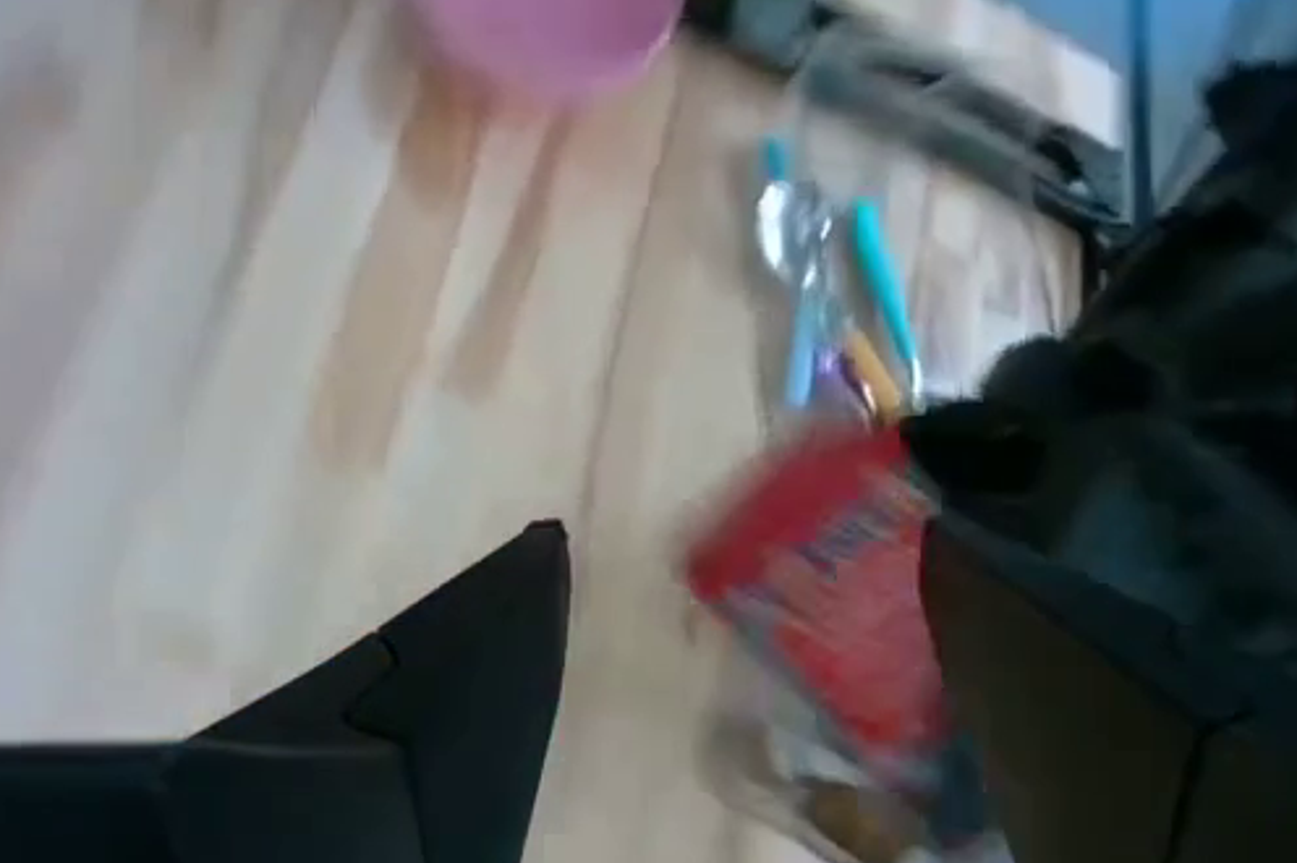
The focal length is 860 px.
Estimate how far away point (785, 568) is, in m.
0.146
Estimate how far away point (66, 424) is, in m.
0.353
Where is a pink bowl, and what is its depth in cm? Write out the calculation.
Pixel: (553, 22)
Edge pixels: (424, 27), (673, 27)
Apparent size = 673 - 424 = 249 px
True size ≈ 12.8 cm
Distance from the camera = focal length · true size / apparent size = 860 · 12.8 / 249 = 44.2 cm
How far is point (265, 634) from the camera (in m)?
0.365
